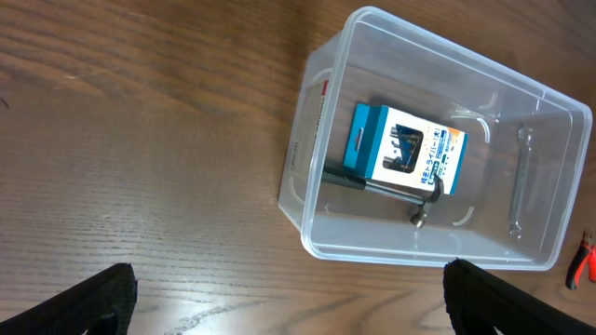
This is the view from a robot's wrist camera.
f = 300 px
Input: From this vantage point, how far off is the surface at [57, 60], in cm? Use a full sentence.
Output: From the viewpoint of this photo, the surface at [57, 60] is 22.7 centimetres away.
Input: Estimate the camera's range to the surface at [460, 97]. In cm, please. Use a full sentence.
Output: The distance from the camera to the surface at [460, 97] is 36.8 centimetres.
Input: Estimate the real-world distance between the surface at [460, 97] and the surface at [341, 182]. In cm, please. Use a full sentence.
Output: The actual distance between the surface at [460, 97] and the surface at [341, 182] is close to 19.2 centimetres.
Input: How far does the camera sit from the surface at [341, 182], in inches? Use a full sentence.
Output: The distance between the lens and the surface at [341, 182] is 12.4 inches.
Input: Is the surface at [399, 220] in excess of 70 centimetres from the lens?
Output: No
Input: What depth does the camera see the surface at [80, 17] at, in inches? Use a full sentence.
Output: The surface at [80, 17] sits 9.0 inches from the camera.
